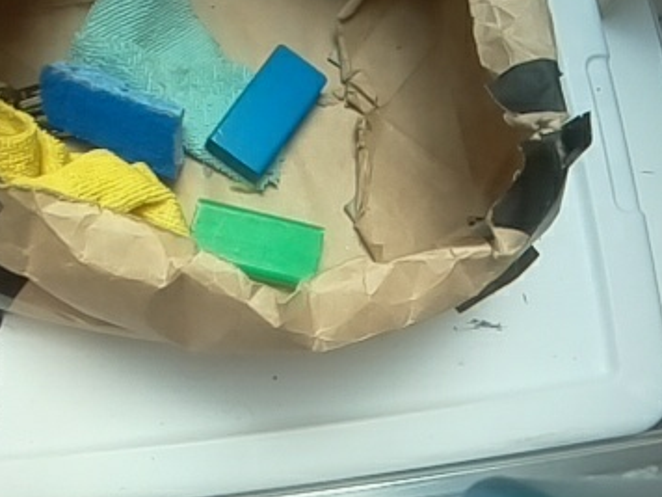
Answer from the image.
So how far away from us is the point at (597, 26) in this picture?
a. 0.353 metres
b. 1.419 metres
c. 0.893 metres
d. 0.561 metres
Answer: a
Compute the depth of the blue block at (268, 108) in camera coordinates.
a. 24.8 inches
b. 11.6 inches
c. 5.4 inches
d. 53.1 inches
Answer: b
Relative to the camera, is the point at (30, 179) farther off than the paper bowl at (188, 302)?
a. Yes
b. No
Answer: a
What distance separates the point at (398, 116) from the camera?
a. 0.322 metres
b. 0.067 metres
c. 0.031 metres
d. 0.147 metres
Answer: a
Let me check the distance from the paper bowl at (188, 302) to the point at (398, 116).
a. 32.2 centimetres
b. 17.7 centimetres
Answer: b
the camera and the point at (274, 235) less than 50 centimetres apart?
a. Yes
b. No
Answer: a
